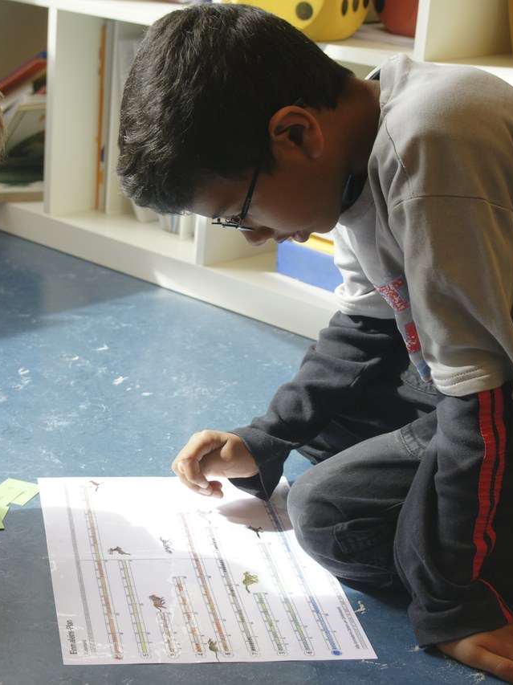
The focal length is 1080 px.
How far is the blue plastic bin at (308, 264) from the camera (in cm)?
180.8
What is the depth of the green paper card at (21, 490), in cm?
124.3
